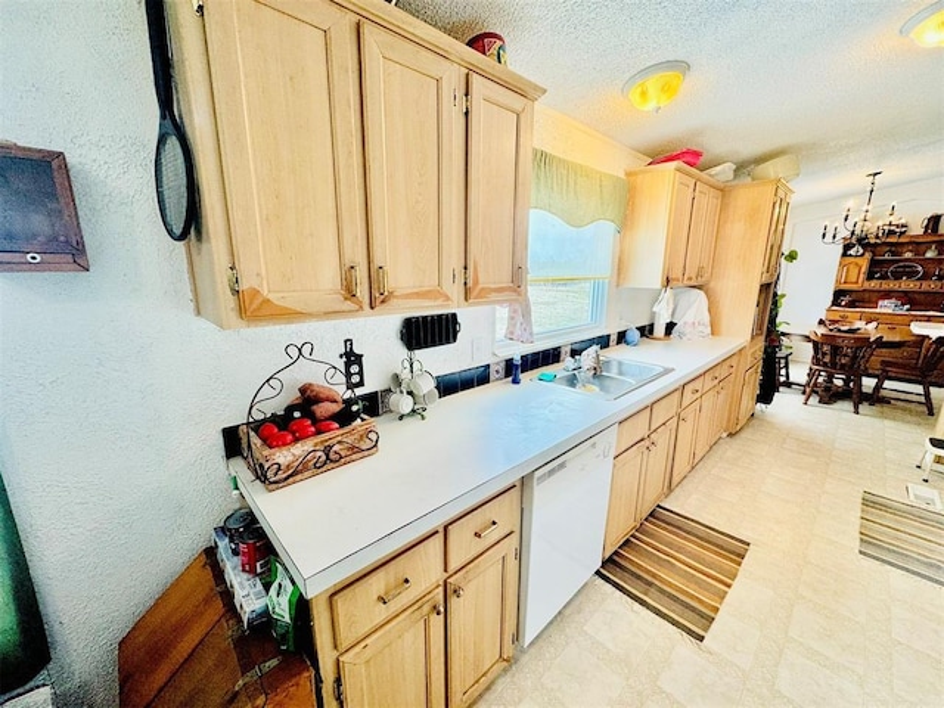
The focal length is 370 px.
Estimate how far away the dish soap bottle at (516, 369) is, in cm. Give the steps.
Opposite edges: (516, 354), (515, 384)
Real span ≈ 16.3 cm
Span in pixels = √((516 - 515)² + (384 - 354)²) = 30 px
Depth = focal length · real span / span in pixels = 370 · 16.3 / 30 = 201.0 cm
